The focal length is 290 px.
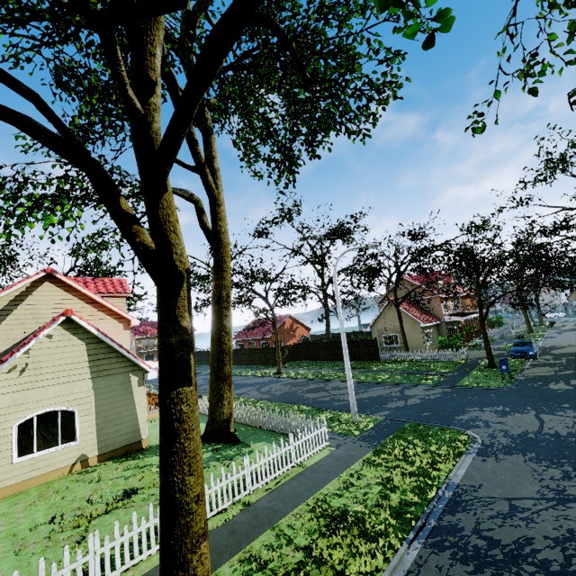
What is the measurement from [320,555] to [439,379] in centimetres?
1754

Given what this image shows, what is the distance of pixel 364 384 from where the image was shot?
21859 mm

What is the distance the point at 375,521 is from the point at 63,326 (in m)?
13.5

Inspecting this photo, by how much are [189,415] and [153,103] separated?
5881 mm

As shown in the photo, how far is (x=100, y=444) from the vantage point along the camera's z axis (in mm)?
12453

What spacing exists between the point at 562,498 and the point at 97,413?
16078 mm

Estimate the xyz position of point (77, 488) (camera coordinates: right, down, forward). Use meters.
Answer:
(-7.49, 7.14, 10.27)

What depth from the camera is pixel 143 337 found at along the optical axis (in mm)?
59656

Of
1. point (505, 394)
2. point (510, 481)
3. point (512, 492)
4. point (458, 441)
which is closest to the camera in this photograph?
point (512, 492)

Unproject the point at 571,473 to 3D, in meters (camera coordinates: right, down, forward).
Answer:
(7.95, 5.22, 8.09)

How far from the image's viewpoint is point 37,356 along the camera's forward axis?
455 inches

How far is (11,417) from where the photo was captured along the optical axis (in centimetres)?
1072

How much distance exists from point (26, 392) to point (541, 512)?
54.8 ft

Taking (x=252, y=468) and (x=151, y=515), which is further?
(x=252, y=468)

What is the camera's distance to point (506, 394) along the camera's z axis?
15539 mm

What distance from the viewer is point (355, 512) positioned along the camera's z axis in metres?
7.50

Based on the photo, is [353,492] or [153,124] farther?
[353,492]

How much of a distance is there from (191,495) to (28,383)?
10.9m

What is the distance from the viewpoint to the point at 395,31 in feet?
35.4

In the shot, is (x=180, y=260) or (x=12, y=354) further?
(x=12, y=354)

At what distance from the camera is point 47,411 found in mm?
11461

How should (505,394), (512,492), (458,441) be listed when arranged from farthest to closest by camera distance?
(505,394), (458,441), (512,492)

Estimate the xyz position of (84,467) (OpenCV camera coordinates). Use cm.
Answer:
(-846, 745, 1195)
